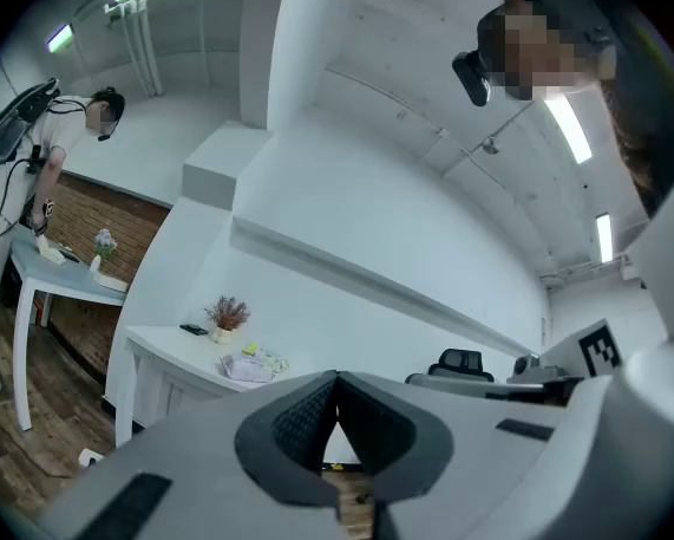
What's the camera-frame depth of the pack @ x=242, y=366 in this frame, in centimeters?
about 47.8 cm
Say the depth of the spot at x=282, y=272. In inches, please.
about 45.8 in
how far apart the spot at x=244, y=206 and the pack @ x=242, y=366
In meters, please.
about 0.973 m
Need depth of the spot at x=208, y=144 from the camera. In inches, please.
about 35.9 in
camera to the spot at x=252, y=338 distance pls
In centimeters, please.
about 99.6 cm
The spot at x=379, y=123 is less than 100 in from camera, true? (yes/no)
yes
